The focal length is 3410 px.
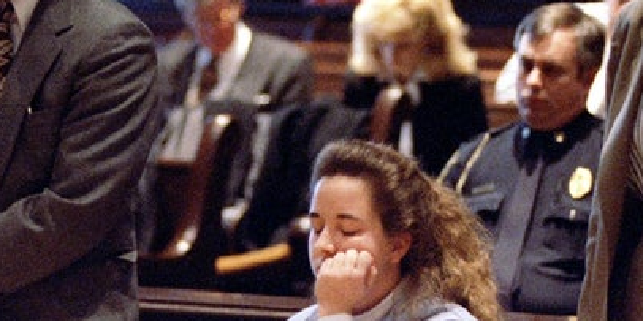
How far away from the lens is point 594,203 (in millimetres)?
4882

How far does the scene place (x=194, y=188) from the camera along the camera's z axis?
9.77 m

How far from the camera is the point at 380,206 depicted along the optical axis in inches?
203

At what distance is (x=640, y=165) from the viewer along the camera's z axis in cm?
487

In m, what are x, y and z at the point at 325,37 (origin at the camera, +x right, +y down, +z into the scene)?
(0.02, -0.53, 14.50)

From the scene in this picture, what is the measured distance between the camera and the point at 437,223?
5261 mm

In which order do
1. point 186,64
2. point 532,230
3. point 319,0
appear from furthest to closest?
point 319,0 > point 186,64 > point 532,230

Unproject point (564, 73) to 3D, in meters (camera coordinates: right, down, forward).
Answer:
(0.56, -0.20, 7.89)

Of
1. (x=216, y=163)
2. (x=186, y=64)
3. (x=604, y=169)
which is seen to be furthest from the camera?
(x=186, y=64)

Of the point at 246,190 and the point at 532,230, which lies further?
the point at 246,190

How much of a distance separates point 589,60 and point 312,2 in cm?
740

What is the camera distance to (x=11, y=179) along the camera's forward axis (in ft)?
16.8

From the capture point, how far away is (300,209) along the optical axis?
34.3 feet

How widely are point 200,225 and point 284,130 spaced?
912 mm

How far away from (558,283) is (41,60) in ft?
8.28

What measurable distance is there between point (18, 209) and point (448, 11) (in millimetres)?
5914

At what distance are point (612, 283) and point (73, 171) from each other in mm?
820

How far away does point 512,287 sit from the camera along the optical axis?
7545 millimetres

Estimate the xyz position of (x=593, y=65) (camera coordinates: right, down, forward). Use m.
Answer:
(0.64, -0.22, 8.01)

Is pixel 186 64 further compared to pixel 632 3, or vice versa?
pixel 186 64

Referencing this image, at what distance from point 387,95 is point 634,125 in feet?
16.1

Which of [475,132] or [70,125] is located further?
[475,132]

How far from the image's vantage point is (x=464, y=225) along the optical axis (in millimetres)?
5319
